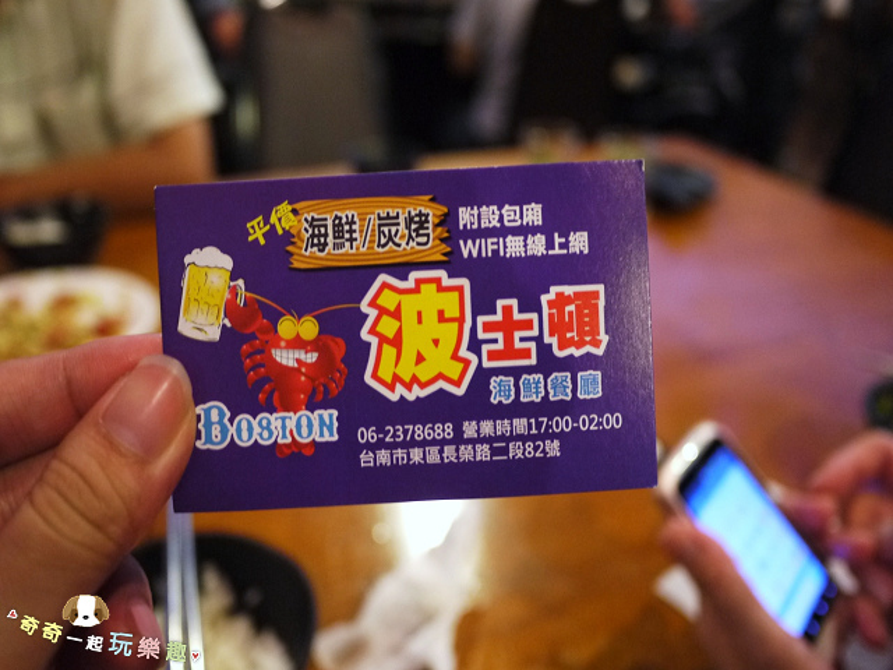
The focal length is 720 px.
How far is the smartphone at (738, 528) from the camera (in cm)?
40.1
